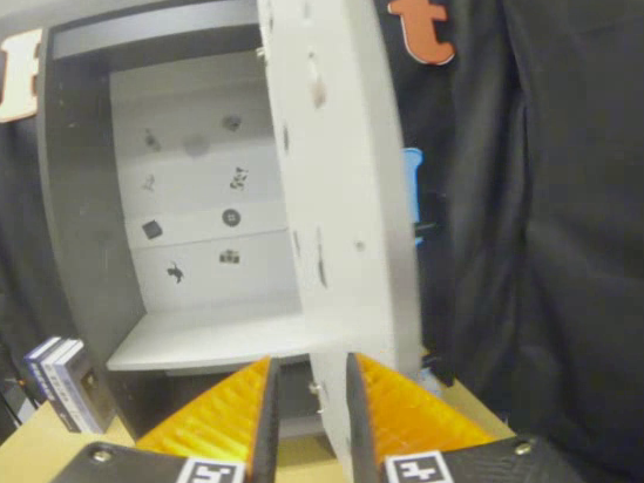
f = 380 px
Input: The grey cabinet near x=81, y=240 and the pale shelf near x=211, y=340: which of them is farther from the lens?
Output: pale shelf
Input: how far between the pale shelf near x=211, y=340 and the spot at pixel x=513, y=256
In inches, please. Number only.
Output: 40.6
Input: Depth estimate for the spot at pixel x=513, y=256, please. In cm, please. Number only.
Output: 120.8
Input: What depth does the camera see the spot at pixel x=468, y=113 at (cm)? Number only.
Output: 106.9
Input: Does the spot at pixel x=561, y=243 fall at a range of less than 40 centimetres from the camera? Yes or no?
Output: no
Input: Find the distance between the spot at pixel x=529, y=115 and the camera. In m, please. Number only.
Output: 1.076
